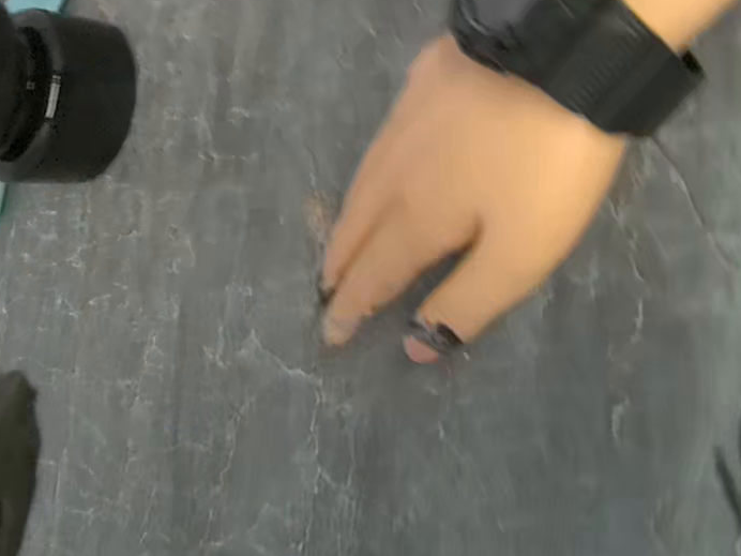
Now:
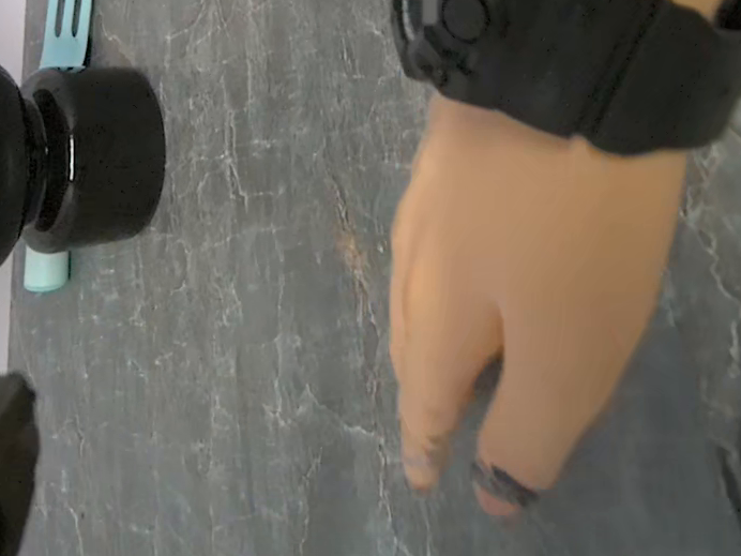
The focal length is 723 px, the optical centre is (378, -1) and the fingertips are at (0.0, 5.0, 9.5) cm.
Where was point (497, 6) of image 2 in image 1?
[572, 22]
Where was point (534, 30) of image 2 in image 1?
[583, 43]
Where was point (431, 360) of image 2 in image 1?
[407, 247]
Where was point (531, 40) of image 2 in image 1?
[579, 49]
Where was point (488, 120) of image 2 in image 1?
[524, 96]
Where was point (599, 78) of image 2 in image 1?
[610, 83]
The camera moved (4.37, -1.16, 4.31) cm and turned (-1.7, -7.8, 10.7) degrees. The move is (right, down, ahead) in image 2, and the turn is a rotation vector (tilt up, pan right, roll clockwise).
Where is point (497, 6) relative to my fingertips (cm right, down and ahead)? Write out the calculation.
In image 1: (572, 22)
Lens distortion: small
With the camera's turn undone = (572, 22) rotated by (1.7, 7.8, -10.7) degrees = (681, -46)
Shift in x = 681 − 497 = 184 px
Pixels from centre = 681 − 378 = 303 px
Depth = (focal length × move right − pixels from centre × move ahead) / shift = (723 × 4.37 − 303 × 4.31) / 184 = (3159.51 − 1305.93) / 184 = 1853.58 / 184 = 10.1 cm
Right of the camera = (x − centre x) × depth / focal length = (497 − 378) × 10.1 / 723 = 1.7 cm
Down from the camera = (y − centre y) × depth / focal length = (6 − (-1)) × 10.1 / 723 = 0.1 cm
From the fingertips = (right, down, depth) − fingertips = (1.7, 0.1, 10.1) − (0.0, 5.0, 9.5) = (1.7, -4.9, 0.6) cm
Between the fingers? no
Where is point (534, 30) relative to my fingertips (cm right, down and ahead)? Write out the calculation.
In image 1: (583, 43)
Lens distortion: small
With the camera's turn undone = (583, 43) rotated by (1.7, 7.8, -10.7) degrees = (697, -27)
Shift in x = 697 − 534 = 163 px
Pixels from centre = 697 − 378 = 319 px
Depth = (focal length × move right − pixels from centre × move ahead) / shift = (723 × 4.37 − 319 × 4.31) / 163 = (3159.51 − 1374.89) / 163 = 1784.62 / 163 = 10.9 cm
Right of the camera = (x − centre x) × depth / focal length = (534 − 378) × 10.9 / 723 = 2.4 cm
Down from the camera = (y − centre y) × depth / focal length = (30 − (-1)) × 10.9 / 723 = 0.5 cm
From the fingertips = (right, down, depth) − fingertips = (2.4, 0.5, 10.9) − (0.0, 5.0, 9.5) = (2.4, -4.5, 1.4) cm
Between the fingers? no
